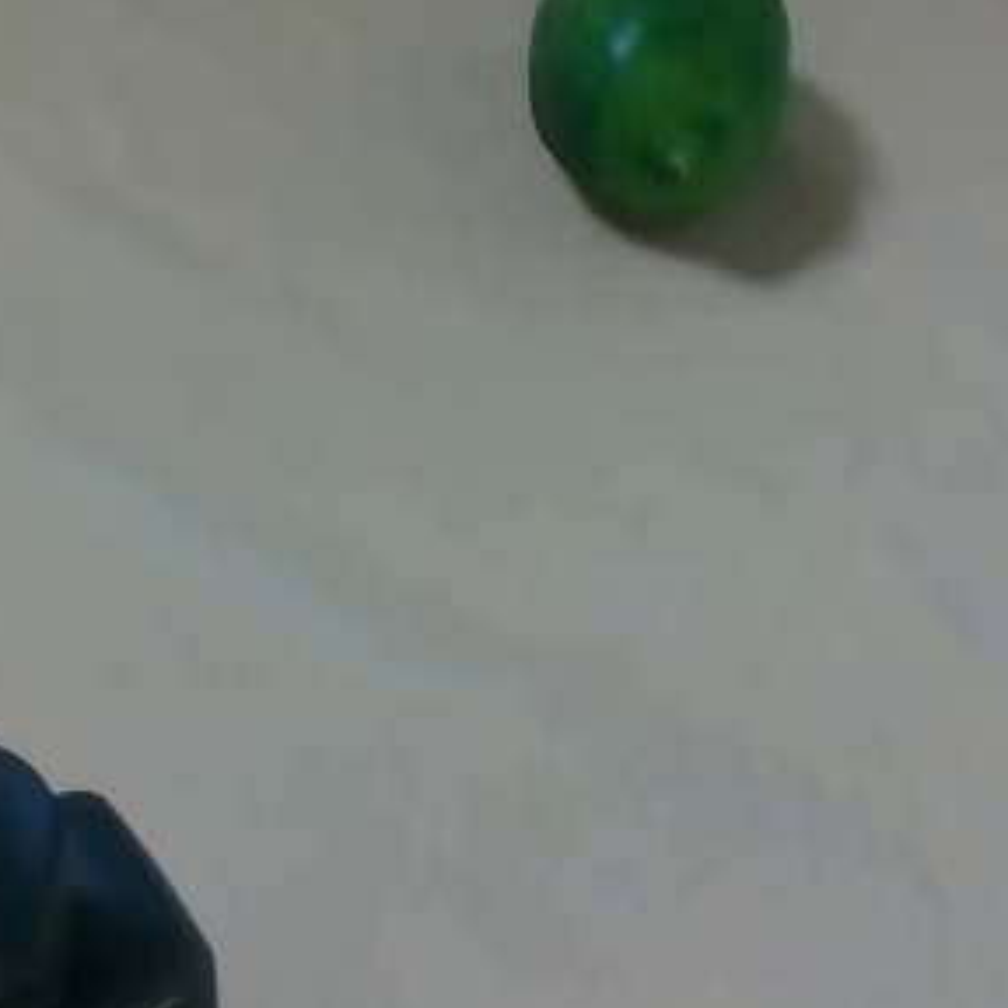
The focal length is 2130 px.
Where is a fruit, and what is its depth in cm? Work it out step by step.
Pixel: (663, 68)
Edges: (530, 45), (784, 108)
Span in the image = √((784 - 530)² + (108 - 45)²) = 262 px
Physical span ≈ 6.3 cm
Distance from the camera = focal length × physical span / span in the image = 2130 × 6.3 / 262 = 51.2 cm
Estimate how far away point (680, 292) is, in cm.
53.0
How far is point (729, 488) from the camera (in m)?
0.49
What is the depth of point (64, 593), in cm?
46.5
